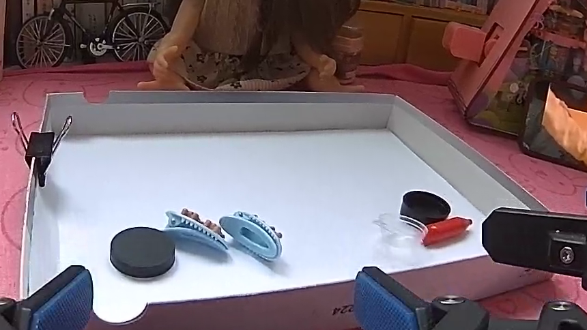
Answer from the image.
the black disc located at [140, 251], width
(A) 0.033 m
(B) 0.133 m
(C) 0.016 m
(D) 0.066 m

A

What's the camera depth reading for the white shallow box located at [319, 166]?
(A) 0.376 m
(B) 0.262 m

A

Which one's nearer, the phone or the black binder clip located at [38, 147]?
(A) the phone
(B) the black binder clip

B

